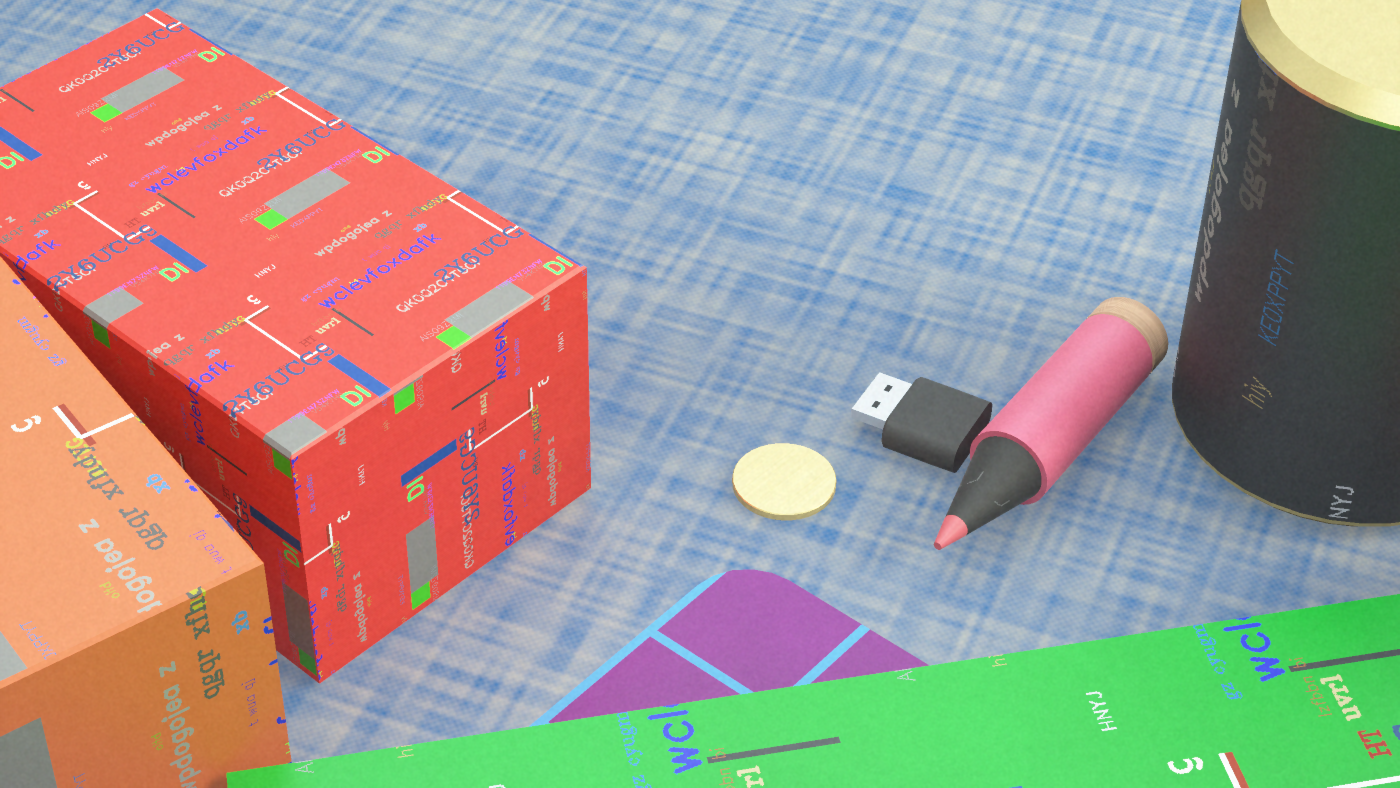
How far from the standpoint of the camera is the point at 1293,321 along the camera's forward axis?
51.9 centimetres

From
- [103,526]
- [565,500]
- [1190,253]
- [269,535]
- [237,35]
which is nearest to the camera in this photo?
[103,526]

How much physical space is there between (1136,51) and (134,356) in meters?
0.306

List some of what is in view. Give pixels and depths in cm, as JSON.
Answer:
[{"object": "box", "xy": [299, 324], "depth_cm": 50.0}, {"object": "plug", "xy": [923, 419], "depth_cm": 56.3}]

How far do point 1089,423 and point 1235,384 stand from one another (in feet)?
0.109

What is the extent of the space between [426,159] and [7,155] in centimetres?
13.1

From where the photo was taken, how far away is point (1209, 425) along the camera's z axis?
1.816ft

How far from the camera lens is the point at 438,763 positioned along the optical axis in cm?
46.4

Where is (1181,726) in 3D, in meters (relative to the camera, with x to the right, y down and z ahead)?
(0.089, 0.061, 0.473)

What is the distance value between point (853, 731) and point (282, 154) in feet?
0.576

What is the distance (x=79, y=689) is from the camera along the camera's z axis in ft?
1.404

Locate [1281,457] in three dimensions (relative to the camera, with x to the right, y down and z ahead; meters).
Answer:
(0.122, 0.013, 0.541)

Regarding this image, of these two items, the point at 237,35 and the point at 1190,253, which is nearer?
the point at 1190,253

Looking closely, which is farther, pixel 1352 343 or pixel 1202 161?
pixel 1202 161

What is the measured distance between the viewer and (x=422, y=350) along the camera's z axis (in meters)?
0.495

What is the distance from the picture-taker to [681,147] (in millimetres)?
651

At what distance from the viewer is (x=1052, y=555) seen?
1.784 ft

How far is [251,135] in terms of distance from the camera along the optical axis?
546 millimetres
